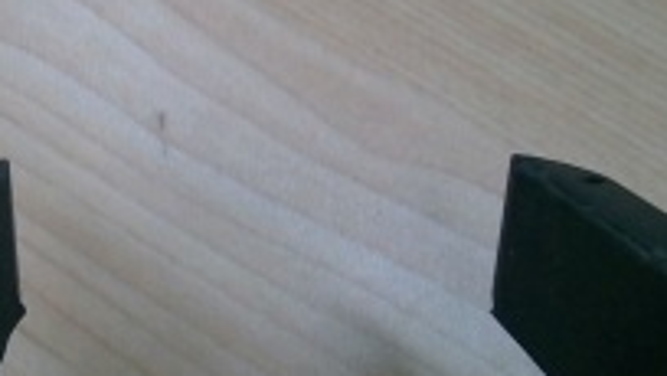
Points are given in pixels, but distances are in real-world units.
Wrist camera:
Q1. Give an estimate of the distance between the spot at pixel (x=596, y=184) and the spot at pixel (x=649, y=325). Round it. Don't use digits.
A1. two centimetres

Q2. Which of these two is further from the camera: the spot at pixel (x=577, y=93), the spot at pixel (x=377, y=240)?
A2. the spot at pixel (x=577, y=93)

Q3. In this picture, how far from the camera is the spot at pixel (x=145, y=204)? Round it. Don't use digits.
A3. thirteen centimetres

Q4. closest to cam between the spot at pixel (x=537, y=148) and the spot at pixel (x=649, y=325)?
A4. the spot at pixel (x=649, y=325)

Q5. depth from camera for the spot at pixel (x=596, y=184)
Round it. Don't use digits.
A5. nine centimetres

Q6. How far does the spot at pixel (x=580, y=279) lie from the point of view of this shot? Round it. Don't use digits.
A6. nine centimetres

